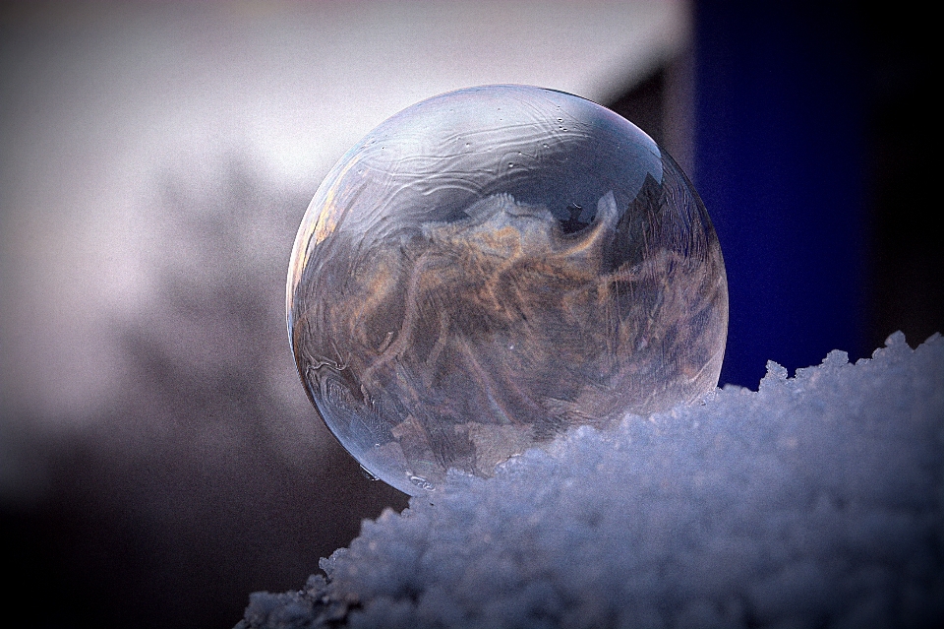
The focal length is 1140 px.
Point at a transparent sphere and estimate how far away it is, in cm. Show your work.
Position in the image: (500, 283)
Endpoints: (293, 343), (709, 221)
Apparent size = sqrt((709 - 293)^2 + (343 - 221)^2) = 434 px
Real size ≈ 4.9 cm
Depth = focal length * real size / apparent size = 1140 * 4.9 / 434 = 12.9 cm
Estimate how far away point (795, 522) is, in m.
0.097
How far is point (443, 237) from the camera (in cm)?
12.7
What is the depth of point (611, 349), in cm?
12.8
